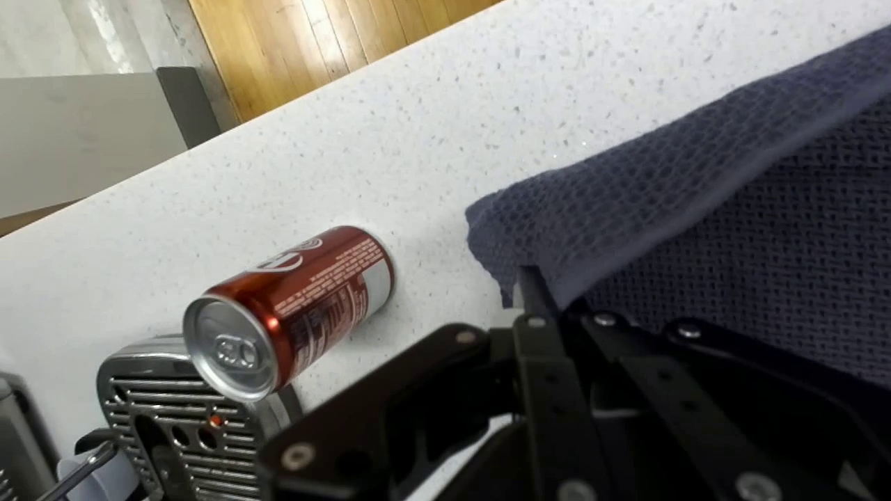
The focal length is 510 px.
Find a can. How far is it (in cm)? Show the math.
Location: (300, 307)
Opposite edges: (195, 368), (387, 253)
Span in the image = √((387 - 195)² + (368 - 253)²) = 224 px
Real span ≈ 11.2 cm
Distance from the camera = focal length · real span / span in the image = 510 · 11.2 / 224 = 25.5 cm
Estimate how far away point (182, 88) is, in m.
1.412
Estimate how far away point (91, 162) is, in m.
1.172
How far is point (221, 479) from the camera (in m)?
0.381
